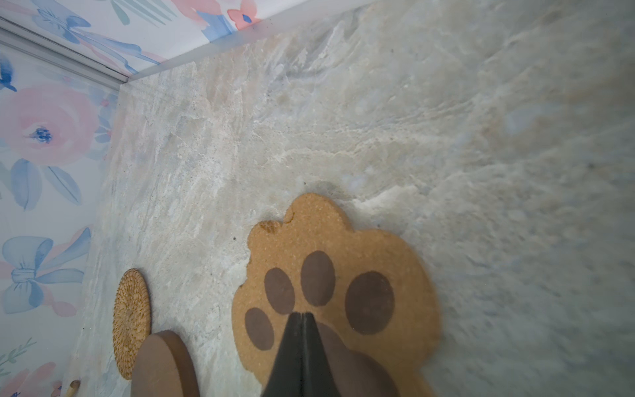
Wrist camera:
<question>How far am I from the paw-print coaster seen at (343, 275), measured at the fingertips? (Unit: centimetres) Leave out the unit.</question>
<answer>2.8</answer>
